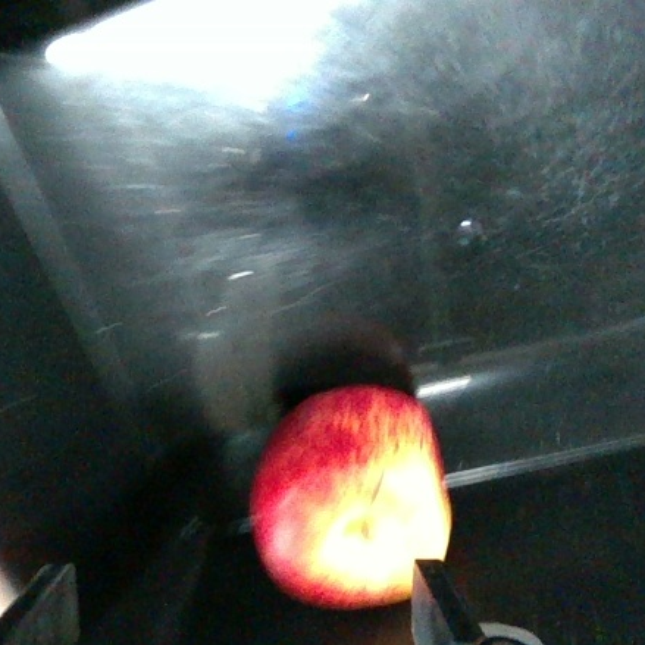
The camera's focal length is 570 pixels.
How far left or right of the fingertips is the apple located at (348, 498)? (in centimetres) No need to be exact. About 3 cm right.
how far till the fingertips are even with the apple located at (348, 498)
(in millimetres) 30 mm forward.
